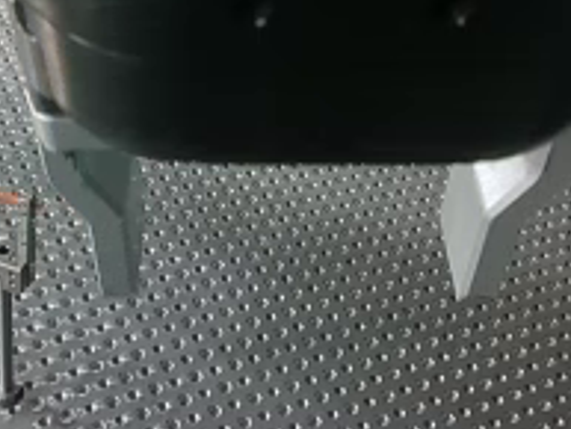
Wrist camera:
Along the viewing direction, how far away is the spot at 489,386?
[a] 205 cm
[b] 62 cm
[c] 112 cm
[b] 62 cm
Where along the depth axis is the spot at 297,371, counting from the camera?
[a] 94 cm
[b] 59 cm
[b] 59 cm
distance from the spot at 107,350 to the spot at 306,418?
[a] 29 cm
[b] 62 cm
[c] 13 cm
[c] 13 cm
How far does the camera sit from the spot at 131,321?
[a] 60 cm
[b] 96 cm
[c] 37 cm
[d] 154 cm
[a] 60 cm
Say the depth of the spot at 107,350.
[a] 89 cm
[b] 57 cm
[b] 57 cm
